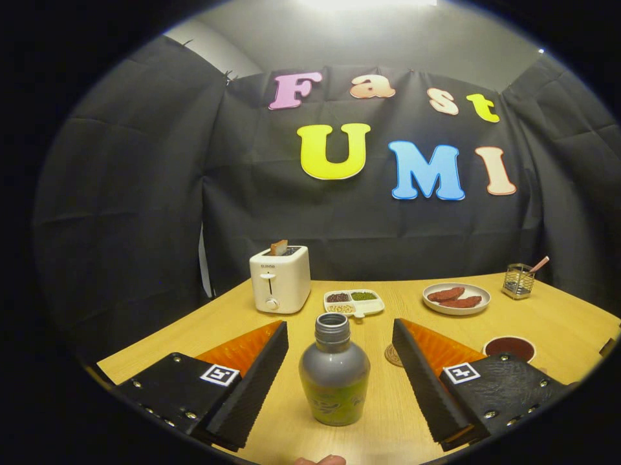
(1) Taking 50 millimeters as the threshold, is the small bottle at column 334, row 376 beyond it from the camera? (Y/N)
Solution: Y.
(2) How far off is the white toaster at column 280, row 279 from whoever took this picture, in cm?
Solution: 44.4 centimeters.
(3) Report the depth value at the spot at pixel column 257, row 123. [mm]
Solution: 836 millimeters.
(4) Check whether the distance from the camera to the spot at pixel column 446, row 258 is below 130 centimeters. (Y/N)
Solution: Y.
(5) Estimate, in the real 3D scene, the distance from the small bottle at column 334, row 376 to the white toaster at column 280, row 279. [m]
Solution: 0.337 meters.
